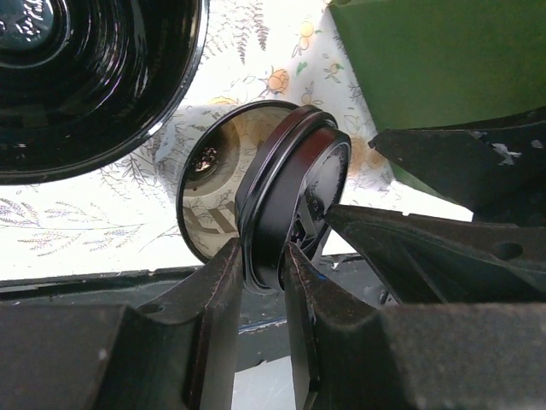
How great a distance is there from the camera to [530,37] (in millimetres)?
166

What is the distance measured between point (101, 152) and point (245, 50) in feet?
0.572

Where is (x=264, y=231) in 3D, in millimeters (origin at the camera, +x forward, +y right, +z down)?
(129, -1, 9)

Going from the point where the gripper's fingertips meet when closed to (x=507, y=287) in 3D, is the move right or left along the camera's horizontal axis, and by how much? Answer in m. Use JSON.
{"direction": "right", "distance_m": 0.091}

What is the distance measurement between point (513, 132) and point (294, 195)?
12.7 centimetres

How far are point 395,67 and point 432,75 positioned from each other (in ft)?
0.103

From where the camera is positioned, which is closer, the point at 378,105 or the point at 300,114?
the point at 300,114

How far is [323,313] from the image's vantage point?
0.232 ft

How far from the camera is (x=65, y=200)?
0.201 meters

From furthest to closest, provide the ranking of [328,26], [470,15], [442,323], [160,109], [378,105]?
[378,105] > [328,26] > [470,15] > [160,109] > [442,323]

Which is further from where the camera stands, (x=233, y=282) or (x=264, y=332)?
(x=264, y=332)

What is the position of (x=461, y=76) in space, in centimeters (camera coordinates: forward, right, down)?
(21.1, 12.5, -8.4)

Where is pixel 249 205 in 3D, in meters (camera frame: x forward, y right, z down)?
(0.124, -0.006, -0.001)

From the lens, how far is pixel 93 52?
139 millimetres

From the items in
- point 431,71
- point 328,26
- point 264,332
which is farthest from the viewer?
point 264,332

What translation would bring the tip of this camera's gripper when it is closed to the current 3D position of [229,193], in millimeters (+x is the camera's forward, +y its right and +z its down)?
(115, -28, -29)

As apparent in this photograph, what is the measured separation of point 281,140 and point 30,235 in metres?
0.169

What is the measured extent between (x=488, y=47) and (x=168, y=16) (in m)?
0.180

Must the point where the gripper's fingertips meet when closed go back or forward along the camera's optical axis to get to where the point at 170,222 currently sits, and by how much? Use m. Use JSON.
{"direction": "forward", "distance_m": 0.096}

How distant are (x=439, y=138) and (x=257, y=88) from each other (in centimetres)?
12.9

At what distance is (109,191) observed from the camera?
0.214 metres

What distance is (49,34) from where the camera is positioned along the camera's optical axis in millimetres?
142

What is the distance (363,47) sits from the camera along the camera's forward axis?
0.852 feet

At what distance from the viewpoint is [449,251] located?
5.15 inches

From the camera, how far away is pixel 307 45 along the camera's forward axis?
0.257 m

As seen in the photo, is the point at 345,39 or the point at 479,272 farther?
the point at 345,39

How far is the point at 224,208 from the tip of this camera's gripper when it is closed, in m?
0.122
